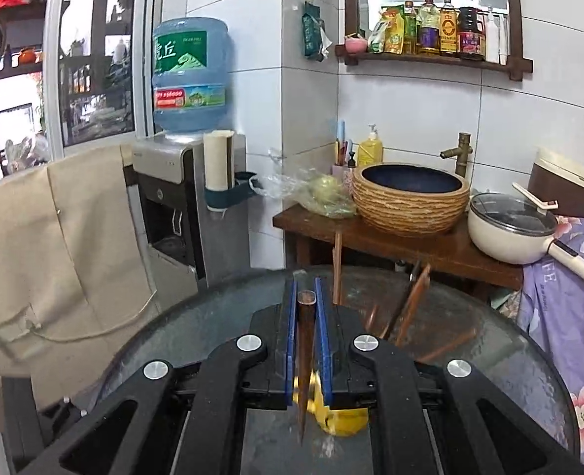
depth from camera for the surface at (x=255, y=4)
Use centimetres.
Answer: 78.7 centimetres
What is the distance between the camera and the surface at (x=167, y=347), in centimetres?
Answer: 48.9 centimetres
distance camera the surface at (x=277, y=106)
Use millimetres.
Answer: 910 millimetres
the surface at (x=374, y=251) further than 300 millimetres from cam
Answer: yes
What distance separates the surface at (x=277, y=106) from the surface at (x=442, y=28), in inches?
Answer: 25.8 inches
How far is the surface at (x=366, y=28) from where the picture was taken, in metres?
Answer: 0.995 metres
